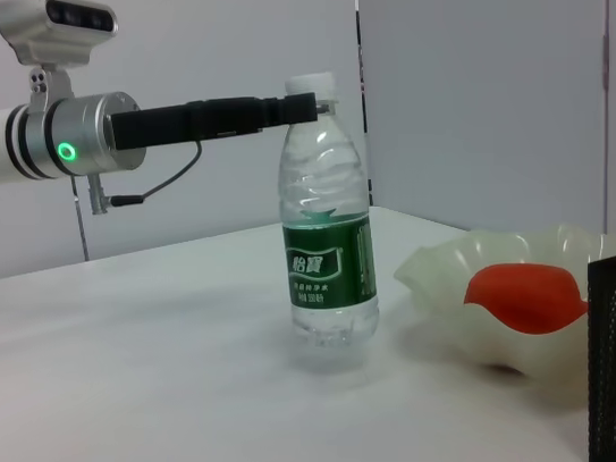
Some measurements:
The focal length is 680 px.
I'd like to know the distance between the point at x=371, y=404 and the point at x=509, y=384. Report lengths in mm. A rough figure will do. My estimate is 92 millimetres.
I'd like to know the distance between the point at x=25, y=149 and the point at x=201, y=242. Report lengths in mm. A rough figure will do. My estimate is 404 millimetres.
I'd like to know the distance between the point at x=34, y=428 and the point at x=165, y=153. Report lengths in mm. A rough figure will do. My estimate is 491 millimetres.
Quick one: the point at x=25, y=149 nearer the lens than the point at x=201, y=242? yep
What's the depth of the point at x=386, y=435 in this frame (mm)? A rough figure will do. The depth is 403 millimetres.
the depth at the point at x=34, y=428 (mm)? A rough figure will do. Roughly 448 millimetres from the viewpoint.
